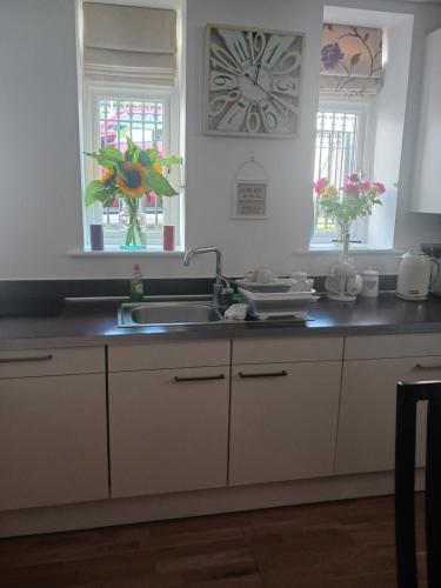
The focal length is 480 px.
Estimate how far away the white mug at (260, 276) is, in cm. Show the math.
Edges: (245, 275), (272, 275)
Actual size ≈ 12.6 cm
Size in pixels = 272 − 245 = 27 px
Distance from the camera = focal length × actual size ÷ size in pixels = 480 × 12.6 ÷ 27 = 224.0 cm
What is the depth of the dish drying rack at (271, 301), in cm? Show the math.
Edges: (240, 297), (318, 297)
Actual size ≈ 33.4 cm
Size in pixels = 318 − 240 = 78 px
Distance from the camera = focal length × actual size ÷ size in pixels = 480 × 33.4 ÷ 78 = 205.5 cm
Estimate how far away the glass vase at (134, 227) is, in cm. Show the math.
Edges: (130, 198), (134, 250)
Actual size ≈ 26.2 cm
Size in pixels = √((134 − 130)² + (250 − 198)²) = 52 px
Distance from the camera = focal length × actual size ÷ size in pixels = 480 × 26.2 ÷ 52 = 241.8 cm
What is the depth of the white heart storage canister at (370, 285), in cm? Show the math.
Edges: (371, 269), (370, 297)
Actual size ≈ 14.6 cm
Size in pixels = √((371 − 370)² + (297 − 269)²) = 28 px
Distance from the camera = focal length × actual size ÷ size in pixels = 480 × 14.6 ÷ 28 = 250.3 cm
